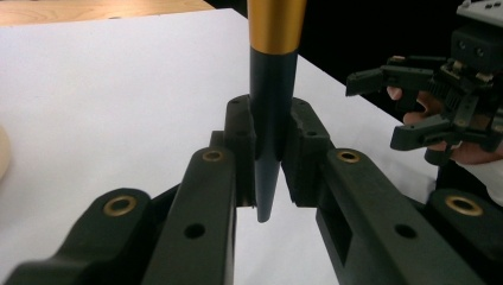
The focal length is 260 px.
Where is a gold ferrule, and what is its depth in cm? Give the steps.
Pixel: (275, 23)
Endpoints: (249, 27), (301, 27)
Span in the image = 301 - 249 = 52 px
True span ≈ 1.5 cm
Depth = focal length * true span / span in the image = 260 * 1.5 / 52 = 7.5 cm
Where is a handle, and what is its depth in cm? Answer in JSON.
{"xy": [272, 101], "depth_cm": 9.1}
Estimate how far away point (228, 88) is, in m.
0.354
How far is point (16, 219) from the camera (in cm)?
16.6
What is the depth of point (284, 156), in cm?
10.7
